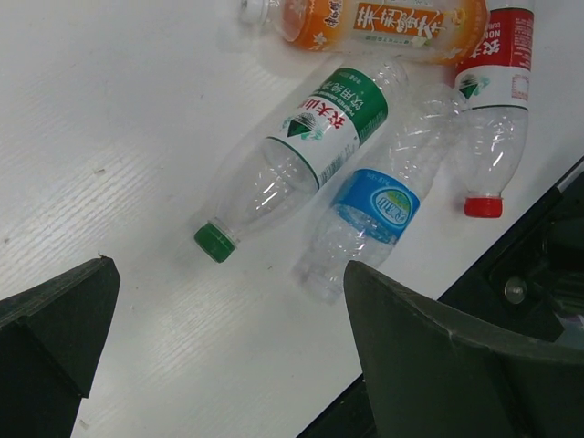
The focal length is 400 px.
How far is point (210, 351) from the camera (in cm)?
35.1
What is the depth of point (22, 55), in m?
0.31
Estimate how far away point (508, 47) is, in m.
0.35
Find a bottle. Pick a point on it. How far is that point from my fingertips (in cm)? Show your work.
Where the fingertips would meet: at (229, 267), depth ≈ 14.9 cm
Bottle: at (299, 155), depth ≈ 30.4 cm
Ahead = object depth - fingertip depth = 30.4 - 14.9 = 15.5 cm
Right of the fingertips ≈ 4.9 cm
Down from the fingertips ≈ -6.8 cm
Total distance = √(ahead² + right² + down²) = √(15.5² + 4.9² + (-6.8)²) = 17.6 cm
